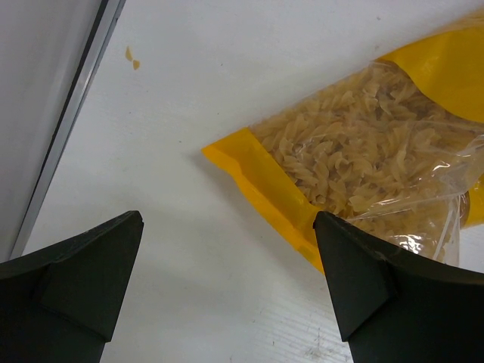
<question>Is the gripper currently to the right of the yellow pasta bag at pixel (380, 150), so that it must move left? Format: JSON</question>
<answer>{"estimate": false}</answer>
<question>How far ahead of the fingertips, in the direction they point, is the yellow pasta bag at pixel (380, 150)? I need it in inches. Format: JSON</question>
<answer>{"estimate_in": 1.7}</answer>
